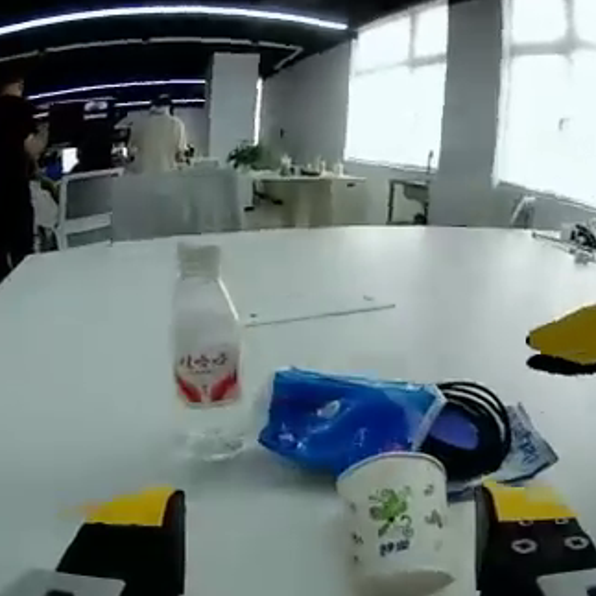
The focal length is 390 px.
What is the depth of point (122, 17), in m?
3.090
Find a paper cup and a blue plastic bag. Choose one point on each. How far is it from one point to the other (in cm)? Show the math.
Paper cup: at (395, 491), depth ≈ 21.2 cm
Blue plastic bag: at (329, 421), depth ≈ 29.4 cm
Difference in the image plane ≈ 4.6 cm
Depth difference = 29.4 − 21.2 = 8.2 cm
Straight-line distance = √(difference in the image plane² + depth difference²) = √(4.6² + 8.2²) = 9.4 cm
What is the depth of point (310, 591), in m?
0.200
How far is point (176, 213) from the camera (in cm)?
115.7
